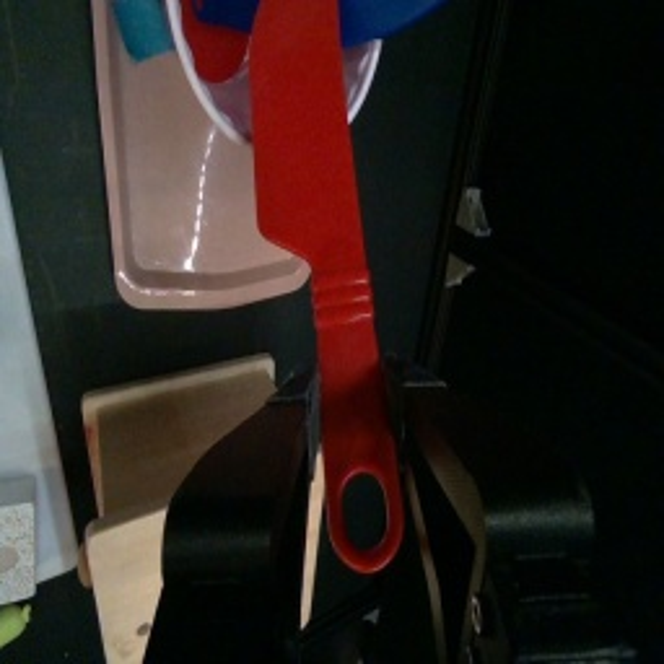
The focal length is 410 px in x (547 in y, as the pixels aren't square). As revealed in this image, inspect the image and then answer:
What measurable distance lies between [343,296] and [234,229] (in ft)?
0.649

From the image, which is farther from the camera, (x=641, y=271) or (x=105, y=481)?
(x=641, y=271)

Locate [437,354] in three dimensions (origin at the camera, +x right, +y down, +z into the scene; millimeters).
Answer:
(113, 20, 450)

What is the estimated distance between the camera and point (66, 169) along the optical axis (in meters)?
0.243

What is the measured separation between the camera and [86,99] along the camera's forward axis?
0.237m

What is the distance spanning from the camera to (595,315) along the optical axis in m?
0.313

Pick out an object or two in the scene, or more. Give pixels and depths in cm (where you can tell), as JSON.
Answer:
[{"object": "knife", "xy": [325, 234]}, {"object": "pink tray", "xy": [182, 208], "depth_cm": 28.4}]

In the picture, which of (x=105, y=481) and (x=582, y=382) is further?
(x=582, y=382)

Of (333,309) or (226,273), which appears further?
(226,273)

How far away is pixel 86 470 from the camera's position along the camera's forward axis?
0.312 m

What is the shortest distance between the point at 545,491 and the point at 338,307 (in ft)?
0.252

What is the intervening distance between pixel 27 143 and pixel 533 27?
368 millimetres

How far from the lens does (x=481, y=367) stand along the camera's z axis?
41.0 cm

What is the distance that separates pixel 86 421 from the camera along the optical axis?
0.292m

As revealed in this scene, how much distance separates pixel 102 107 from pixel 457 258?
31.3cm

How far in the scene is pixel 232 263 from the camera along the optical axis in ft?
1.038

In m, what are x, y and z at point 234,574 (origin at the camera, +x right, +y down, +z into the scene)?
(-0.017, 0.032, 0.071)

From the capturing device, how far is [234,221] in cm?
30.7
